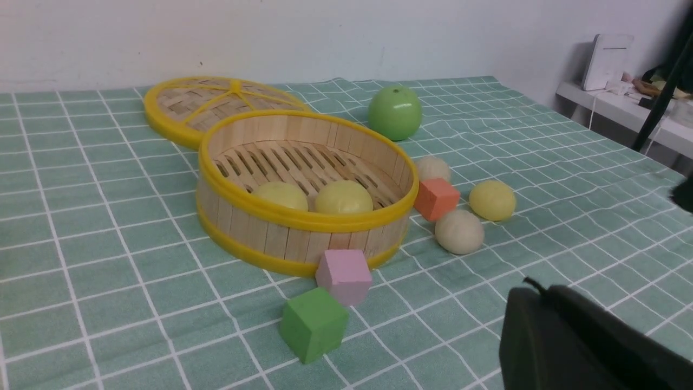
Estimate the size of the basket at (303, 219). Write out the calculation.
Actual span ≈ 19.1 cm
Edges: (200, 173), (409, 215)
Span in the image = √((409 - 200)² + (215 - 173)²) = 213 px
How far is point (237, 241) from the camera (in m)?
0.415
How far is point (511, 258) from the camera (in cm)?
51.8
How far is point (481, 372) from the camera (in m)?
0.373
